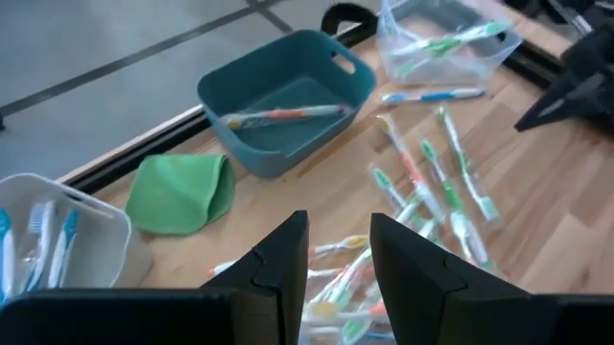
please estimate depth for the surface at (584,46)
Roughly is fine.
About 0.25 metres.
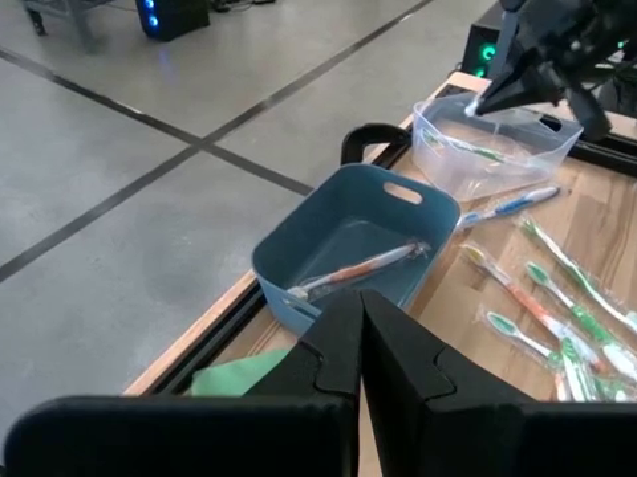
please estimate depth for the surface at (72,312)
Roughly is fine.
About 1.44 metres.
